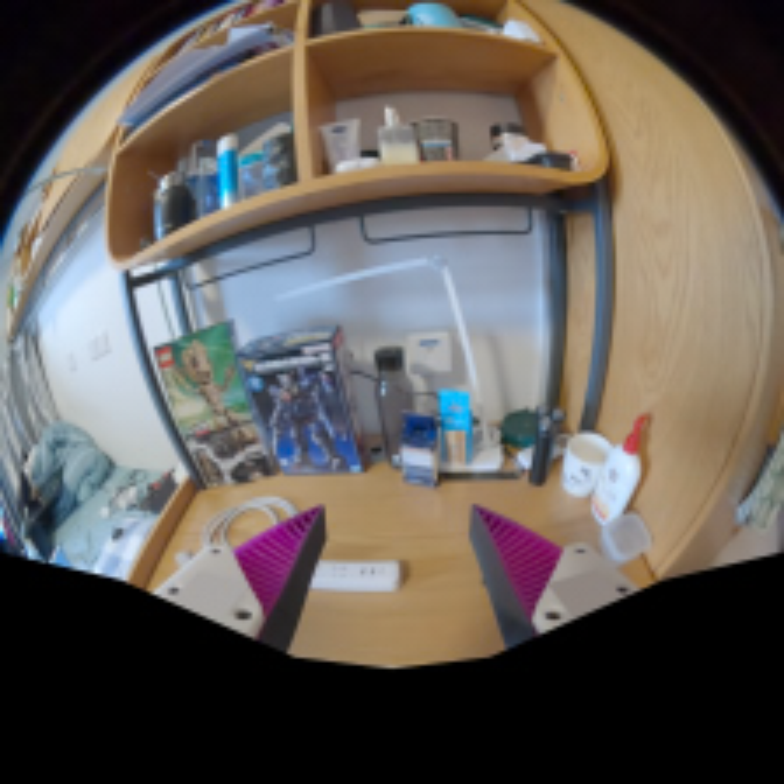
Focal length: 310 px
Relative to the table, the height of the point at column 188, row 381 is 0.269 m.
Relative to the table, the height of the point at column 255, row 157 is 0.637 m.
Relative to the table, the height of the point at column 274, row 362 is 0.277 m.
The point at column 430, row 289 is 0.335 m above the table.
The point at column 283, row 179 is 0.563 m above the table.
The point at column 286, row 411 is 0.174 m above the table.
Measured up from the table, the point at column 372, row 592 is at 0.000 m.
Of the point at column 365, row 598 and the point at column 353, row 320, the point at column 365, row 598 is lower.
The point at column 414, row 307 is 0.298 m above the table.
